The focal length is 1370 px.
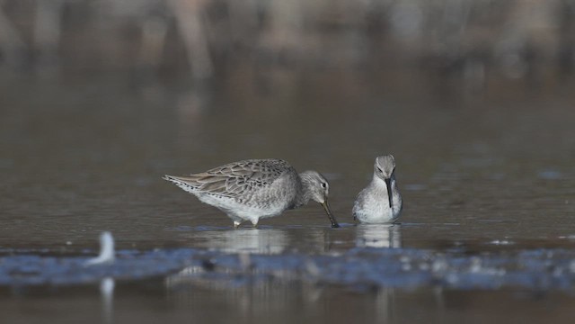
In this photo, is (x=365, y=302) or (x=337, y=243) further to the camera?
(x=337, y=243)

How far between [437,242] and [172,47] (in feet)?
68.6

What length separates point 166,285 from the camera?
34.1 feet

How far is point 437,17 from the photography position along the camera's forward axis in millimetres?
31656

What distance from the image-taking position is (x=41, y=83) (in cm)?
2748

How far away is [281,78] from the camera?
92.2 ft

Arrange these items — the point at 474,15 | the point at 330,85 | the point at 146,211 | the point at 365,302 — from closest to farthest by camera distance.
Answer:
the point at 365,302
the point at 146,211
the point at 330,85
the point at 474,15

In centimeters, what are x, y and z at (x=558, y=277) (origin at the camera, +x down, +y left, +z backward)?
(87, -205, -1037)

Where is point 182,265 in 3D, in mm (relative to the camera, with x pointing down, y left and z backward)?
(843, 851, -11125)

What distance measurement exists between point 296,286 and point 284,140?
33.2 ft

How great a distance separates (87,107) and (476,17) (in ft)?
37.5

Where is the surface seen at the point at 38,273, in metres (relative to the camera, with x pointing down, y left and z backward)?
(0.87, 1.97, -10.79)

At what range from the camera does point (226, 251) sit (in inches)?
468

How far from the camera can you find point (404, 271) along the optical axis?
10695 mm

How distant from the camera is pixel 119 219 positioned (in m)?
13.9

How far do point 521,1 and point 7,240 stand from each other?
17841 millimetres

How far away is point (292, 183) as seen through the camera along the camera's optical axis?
14.2 m

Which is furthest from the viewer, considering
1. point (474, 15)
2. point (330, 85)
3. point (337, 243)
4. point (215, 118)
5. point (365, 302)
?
point (474, 15)

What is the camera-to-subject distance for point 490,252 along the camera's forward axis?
11.6 metres

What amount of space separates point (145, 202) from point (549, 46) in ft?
52.0

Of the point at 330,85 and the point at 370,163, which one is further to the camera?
the point at 330,85

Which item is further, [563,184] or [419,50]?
[419,50]

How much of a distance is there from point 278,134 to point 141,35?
517 inches
